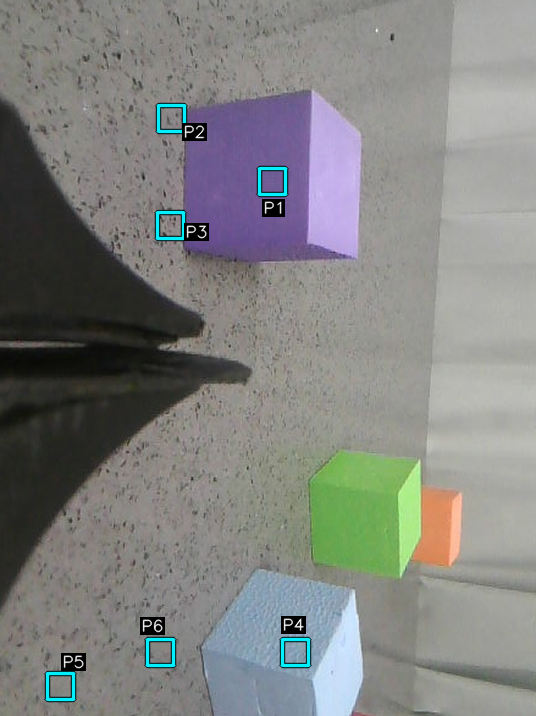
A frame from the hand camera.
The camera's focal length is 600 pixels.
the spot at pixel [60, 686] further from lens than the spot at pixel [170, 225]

no

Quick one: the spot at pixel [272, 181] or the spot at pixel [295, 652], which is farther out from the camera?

the spot at pixel [295, 652]

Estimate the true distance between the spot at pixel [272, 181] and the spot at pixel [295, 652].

21.2 cm

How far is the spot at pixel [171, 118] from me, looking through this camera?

25.3 cm

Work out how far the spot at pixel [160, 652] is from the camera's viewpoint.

26.4 cm

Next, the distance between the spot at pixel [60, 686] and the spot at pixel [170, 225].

17.7 cm

